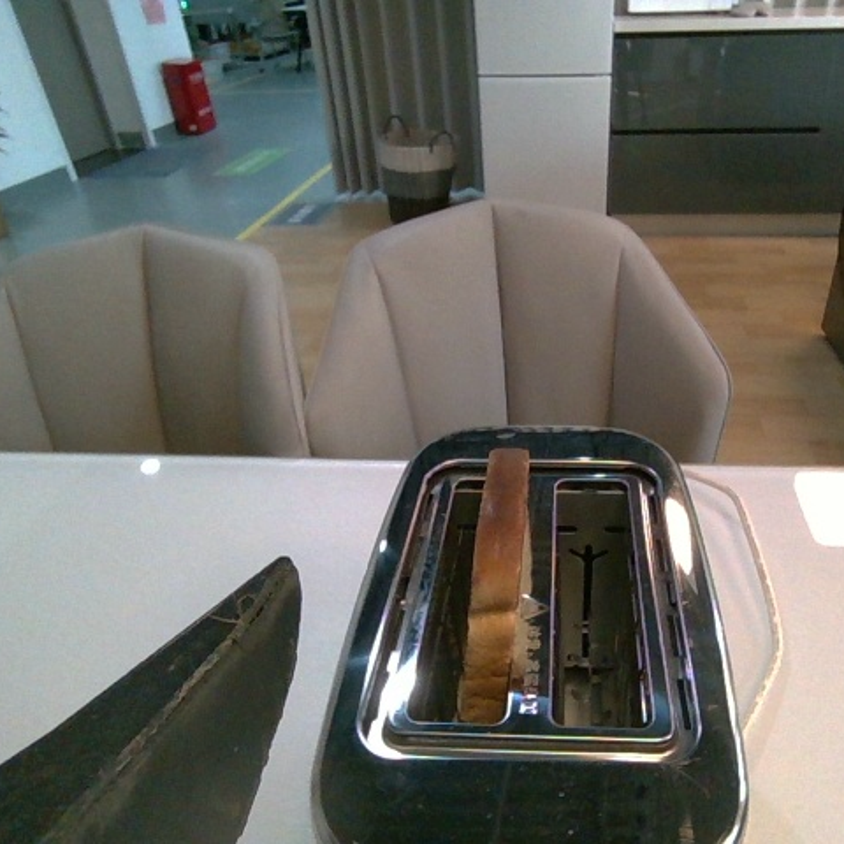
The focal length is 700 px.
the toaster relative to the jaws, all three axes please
0.008 metres left, then 0.146 metres down, then 0.059 metres forward
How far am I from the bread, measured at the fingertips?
about 0.181 metres
